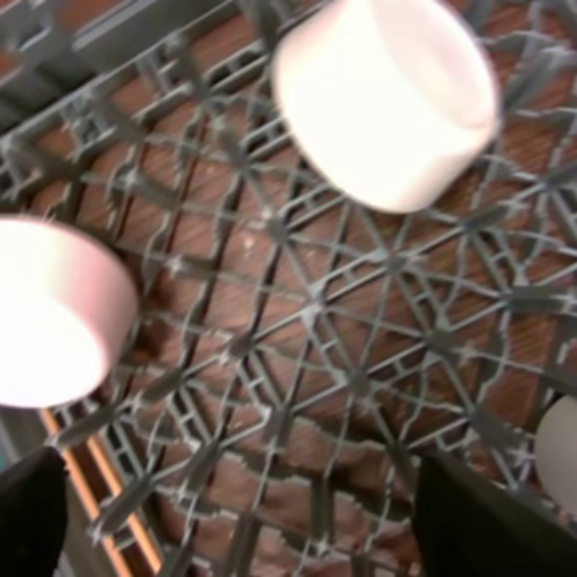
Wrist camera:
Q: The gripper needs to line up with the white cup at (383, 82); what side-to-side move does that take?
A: right by 6.1 centimeters
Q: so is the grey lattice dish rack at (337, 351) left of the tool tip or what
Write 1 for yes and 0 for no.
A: 0
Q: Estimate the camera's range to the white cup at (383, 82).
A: 22.2 centimeters
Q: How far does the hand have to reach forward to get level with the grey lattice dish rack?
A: 21.5 centimeters
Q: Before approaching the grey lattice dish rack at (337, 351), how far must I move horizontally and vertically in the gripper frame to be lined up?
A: right by 6.2 centimeters / down by 10.6 centimeters
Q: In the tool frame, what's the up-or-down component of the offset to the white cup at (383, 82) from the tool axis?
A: up by 5.8 centimeters
